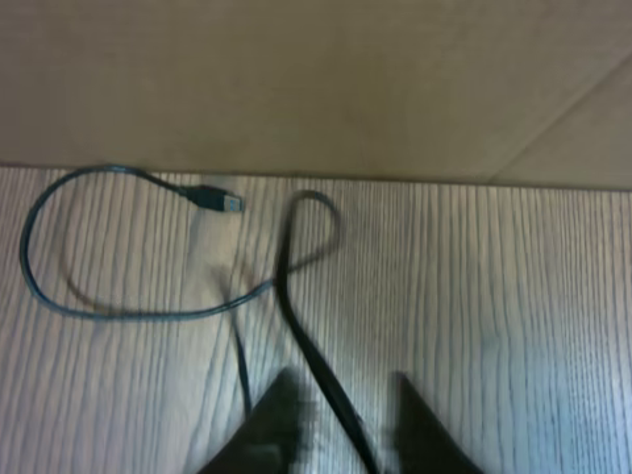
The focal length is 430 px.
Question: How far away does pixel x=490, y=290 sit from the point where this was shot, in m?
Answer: 0.310 m

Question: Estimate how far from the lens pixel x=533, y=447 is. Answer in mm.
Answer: 287 mm

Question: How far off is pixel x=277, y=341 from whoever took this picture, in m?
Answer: 0.312 m

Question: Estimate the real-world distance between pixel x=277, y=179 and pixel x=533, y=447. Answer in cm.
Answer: 26.9 cm

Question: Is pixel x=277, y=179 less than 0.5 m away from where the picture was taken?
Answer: yes

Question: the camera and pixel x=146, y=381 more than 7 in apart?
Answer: yes

